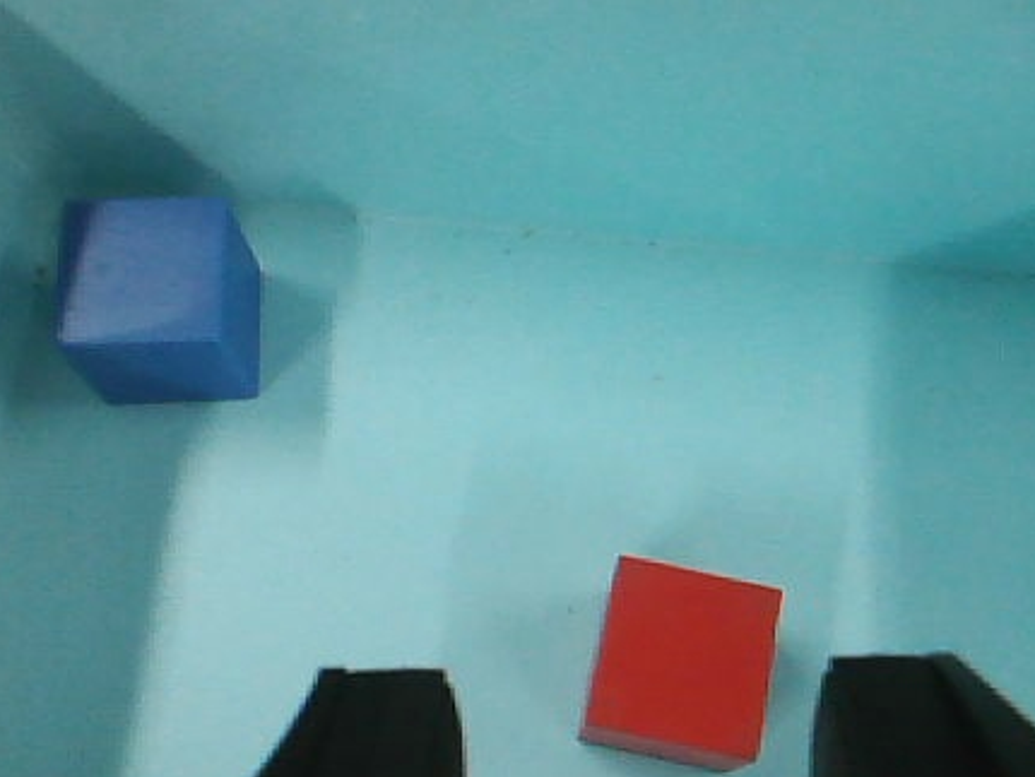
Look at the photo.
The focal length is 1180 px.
Operator: Looking at this image, is the turquoise tub at (x=939, y=294) placed to the right or the left of the blue cube at (x=157, y=270)?
Robot: right
Operator: Against the red cube at (x=687, y=648), is the blue cube at (x=157, y=270) down or up in the picture?
Robot: up
Operator: In the wrist camera's frame, what's the left/right, up/down and forward/back translation from the turquoise tub at (x=939, y=294) to the red cube at (x=687, y=648)?
Robot: 71 millimeters left; 81 millimeters down; 72 millimeters back
Operator: I need to know whether the blue cube at (x=157, y=270) is narrow enough for fingers that open to 65 millimeters. Is it? Reply YES or NO.
Robot: YES
Operator: Please say whether the red cube at (x=687, y=648) is narrow enough for gripper fingers that open to 50 millimeters. Reply YES or NO.
Robot: YES
